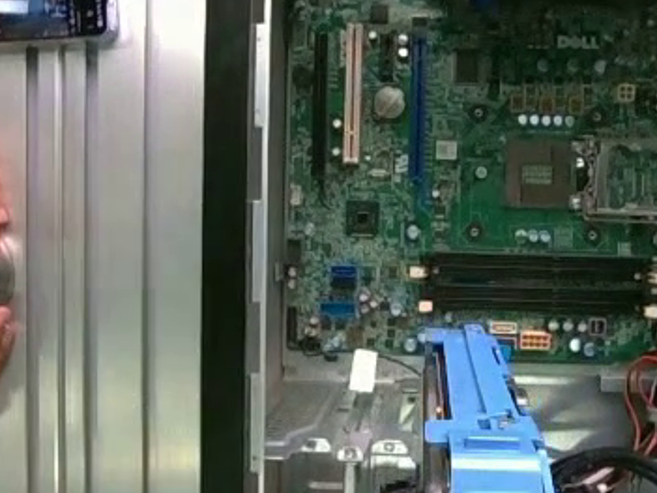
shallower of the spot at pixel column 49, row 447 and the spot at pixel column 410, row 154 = the spot at pixel column 410, row 154
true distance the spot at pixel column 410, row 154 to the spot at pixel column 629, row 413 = 213 mm
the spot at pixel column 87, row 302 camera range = 524 mm
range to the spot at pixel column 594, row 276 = 449 mm
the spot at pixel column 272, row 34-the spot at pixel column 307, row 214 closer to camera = the spot at pixel column 272, row 34
